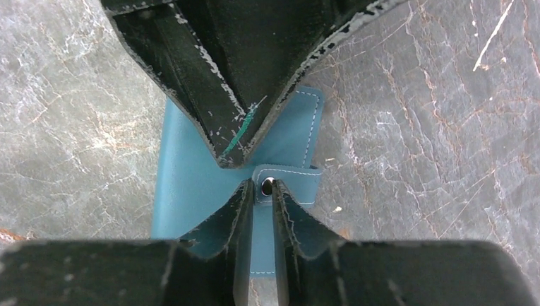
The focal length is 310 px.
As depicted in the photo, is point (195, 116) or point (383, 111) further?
point (383, 111)

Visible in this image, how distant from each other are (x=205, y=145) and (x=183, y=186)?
0.073 ft

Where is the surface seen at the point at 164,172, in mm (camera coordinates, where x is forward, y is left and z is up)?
(143, 50, -9)

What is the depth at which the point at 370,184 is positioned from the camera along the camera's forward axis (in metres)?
0.192

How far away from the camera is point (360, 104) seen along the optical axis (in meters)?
0.177

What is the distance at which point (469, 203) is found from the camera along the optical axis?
21.7 cm

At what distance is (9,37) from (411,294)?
17.1 cm

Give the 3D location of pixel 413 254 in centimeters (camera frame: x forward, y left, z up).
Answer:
(3.3, -1.5, -1.1)

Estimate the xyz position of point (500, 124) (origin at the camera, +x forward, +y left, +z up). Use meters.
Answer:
(0.207, -0.156, 0.019)

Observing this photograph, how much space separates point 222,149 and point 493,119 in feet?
0.610

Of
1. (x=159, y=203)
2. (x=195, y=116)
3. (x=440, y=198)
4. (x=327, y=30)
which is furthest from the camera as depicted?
(x=440, y=198)

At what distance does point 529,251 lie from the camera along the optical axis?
0.245 metres

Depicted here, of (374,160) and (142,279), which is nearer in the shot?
(142,279)

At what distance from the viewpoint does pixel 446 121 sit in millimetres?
195

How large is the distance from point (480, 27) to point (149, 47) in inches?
7.60

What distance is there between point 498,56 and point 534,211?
12.8cm

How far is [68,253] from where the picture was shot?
0.106ft

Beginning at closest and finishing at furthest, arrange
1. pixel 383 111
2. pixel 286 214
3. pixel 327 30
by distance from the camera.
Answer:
1. pixel 327 30
2. pixel 286 214
3. pixel 383 111

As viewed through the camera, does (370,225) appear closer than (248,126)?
No

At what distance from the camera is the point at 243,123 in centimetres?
11.6

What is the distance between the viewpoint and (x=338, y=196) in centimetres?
18.8

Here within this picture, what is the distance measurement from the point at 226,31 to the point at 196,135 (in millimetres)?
59

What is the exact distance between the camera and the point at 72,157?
0.475 feet
